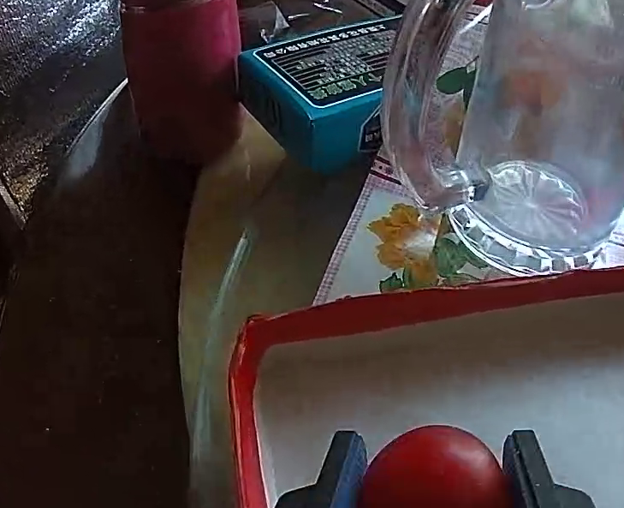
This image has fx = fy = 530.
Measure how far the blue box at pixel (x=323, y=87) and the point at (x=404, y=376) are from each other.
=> Straight line: 0.147 metres.
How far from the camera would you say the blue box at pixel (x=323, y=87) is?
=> About 0.252 metres from the camera.
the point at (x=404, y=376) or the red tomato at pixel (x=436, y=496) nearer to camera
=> The red tomato at pixel (x=436, y=496) is the nearer one.
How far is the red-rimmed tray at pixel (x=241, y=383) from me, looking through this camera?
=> Around 0.156 metres.
